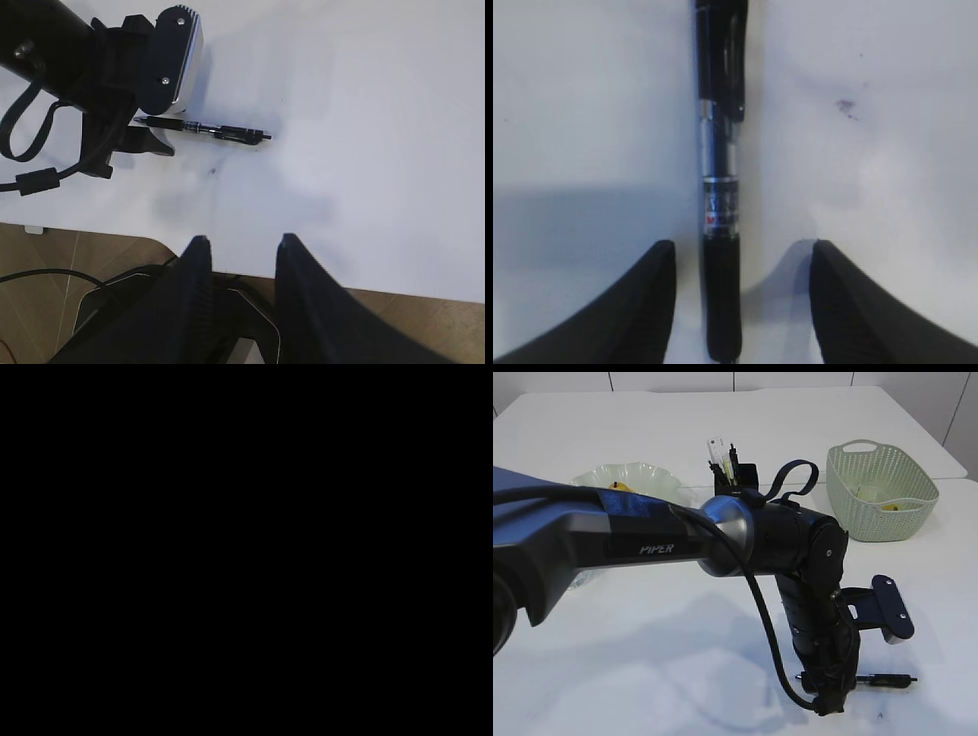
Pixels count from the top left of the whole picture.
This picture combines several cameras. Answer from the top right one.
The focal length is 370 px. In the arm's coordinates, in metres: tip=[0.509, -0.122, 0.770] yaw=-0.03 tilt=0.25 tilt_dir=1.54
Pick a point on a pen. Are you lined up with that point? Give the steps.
Pen: pixel (720, 219)
Spot straight below the gripper: (742, 268)
Error right in the picture ≈ -0.008 m
Error up in the picture ≈ 0.019 m
Picture right, in the arm's axes = (cos(yaw), sin(yaw)) = (cos(-0.03), sin(-0.03)) = (1.000, -0.030)
Picture up, in the arm's axes = (-sin(yaw), cos(yaw)) = (0.030, 1.000)
Move = error right × picture right + error up × picture up = -0.008 × (1.000, -0.030) + 0.019 × (0.030, 1.000) = (-0.007, 0.019) m
Target = tip + move = (0.509, -0.122) + (-0.007, 0.019) = (0.502, -0.103) m
Length of the move = √((-0.007)² + 0.019²) = 0.02025 m
Lined up (within 0.02 m)? 0.02025 ≥ 0.02, so no
